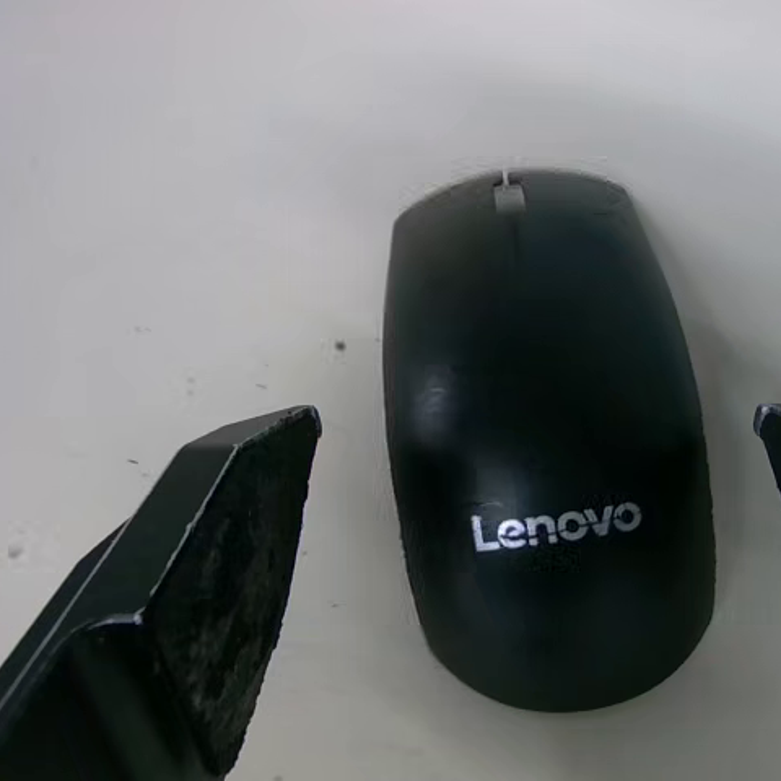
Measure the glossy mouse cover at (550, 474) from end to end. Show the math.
Real size ≈ 10.5 cm
Edges: (511, 174), (581, 708)
Size in the image = √((581 − 511)² + (708 − 174)²) = 539 px
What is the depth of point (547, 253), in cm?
12.0
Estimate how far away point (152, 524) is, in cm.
6.2
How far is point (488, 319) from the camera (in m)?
0.11
